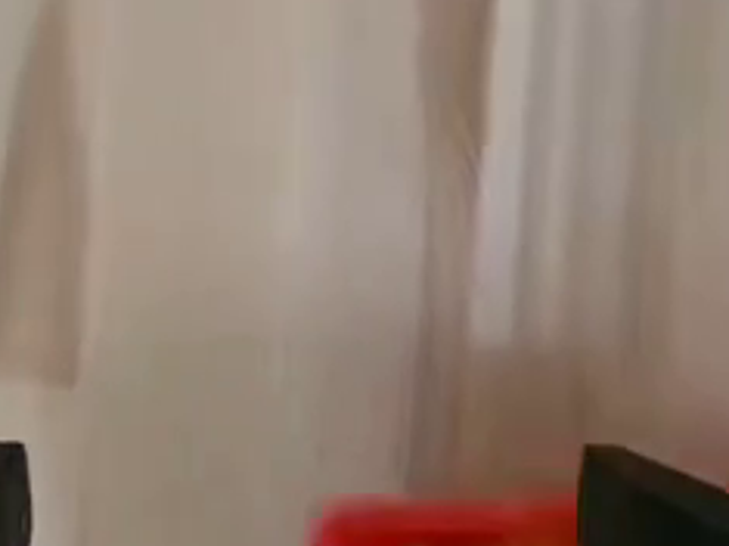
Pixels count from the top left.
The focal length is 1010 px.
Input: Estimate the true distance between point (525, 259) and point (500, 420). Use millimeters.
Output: Around 35 mm
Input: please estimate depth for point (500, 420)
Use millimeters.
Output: Around 221 mm
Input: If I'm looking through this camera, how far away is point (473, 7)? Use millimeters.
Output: Around 224 mm
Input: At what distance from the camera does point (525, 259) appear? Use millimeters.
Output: Around 221 mm
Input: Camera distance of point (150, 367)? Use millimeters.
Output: Around 239 mm
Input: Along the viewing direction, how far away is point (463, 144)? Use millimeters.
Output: Around 224 mm
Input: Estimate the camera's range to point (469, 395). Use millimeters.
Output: Around 223 mm
